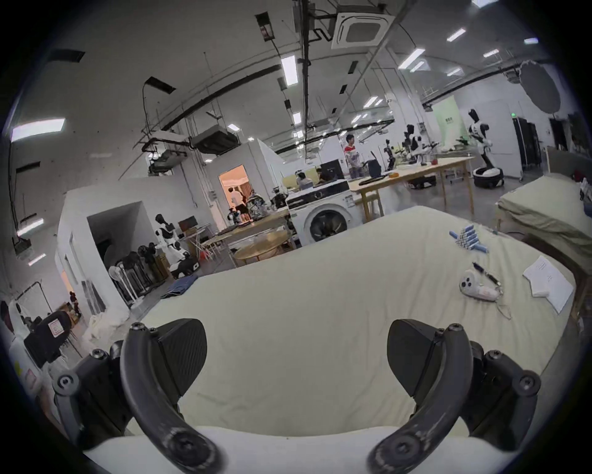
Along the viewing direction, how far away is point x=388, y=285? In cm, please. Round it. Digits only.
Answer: 52
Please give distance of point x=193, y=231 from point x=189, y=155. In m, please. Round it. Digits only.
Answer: 2.95
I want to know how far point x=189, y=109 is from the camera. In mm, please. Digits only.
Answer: 3045
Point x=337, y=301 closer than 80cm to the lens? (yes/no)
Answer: yes
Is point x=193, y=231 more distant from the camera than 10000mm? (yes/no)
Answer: no
